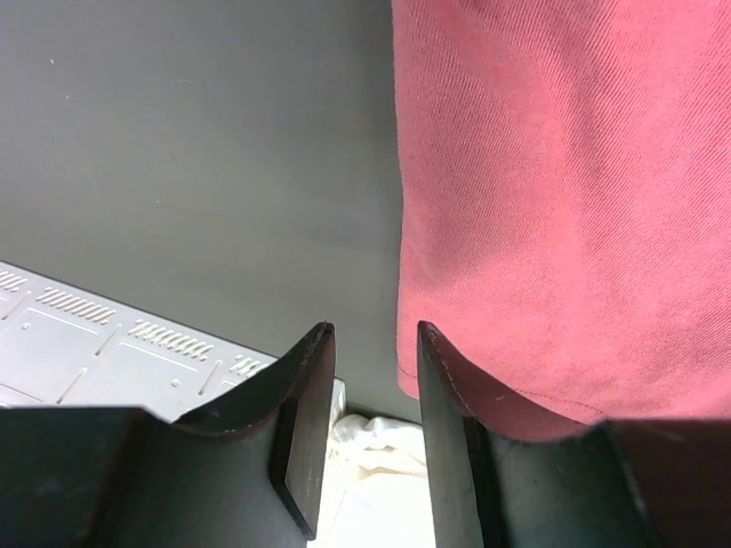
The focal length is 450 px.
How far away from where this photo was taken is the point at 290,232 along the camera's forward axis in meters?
0.189

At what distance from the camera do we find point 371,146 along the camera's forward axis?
0.140m

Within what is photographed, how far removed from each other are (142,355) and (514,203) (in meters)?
0.270

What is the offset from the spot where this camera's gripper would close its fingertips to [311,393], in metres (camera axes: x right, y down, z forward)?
(-0.014, 0.006, -0.055)

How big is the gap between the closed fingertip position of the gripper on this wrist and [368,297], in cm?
5.7

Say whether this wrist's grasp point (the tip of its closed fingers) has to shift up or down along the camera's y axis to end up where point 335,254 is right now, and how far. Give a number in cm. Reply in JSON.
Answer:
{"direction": "up", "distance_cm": 2.8}

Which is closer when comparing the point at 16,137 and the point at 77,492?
the point at 77,492

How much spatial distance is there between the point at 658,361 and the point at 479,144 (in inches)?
4.38

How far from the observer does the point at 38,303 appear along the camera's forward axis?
0.319 metres

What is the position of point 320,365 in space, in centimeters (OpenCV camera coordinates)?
(-1.3, 2.3, 11.1)

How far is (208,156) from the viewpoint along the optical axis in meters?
0.170

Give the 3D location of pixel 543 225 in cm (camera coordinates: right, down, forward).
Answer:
(5.1, -1.5, 13.1)

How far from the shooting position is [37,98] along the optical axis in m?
0.178

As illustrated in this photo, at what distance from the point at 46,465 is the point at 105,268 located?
29.2 centimetres

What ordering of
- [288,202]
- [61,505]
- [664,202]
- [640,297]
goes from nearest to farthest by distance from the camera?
[61,505], [664,202], [640,297], [288,202]

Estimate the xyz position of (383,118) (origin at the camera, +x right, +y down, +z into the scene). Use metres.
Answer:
(0.003, -0.046, 0.131)

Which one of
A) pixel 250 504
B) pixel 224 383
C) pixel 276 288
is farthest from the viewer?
pixel 224 383

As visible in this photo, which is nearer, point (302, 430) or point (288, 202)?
point (302, 430)

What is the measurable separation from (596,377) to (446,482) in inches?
5.15

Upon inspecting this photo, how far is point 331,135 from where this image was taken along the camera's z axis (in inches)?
5.59

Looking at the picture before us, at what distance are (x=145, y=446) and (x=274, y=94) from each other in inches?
4.88

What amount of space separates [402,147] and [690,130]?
6.9 cm

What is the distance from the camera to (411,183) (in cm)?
13.1

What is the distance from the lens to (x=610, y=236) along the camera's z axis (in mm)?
128

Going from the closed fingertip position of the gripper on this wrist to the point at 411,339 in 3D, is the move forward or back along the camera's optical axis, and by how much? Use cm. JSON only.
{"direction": "forward", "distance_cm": 4.7}

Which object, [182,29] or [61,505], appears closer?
[61,505]

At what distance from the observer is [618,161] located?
109 mm
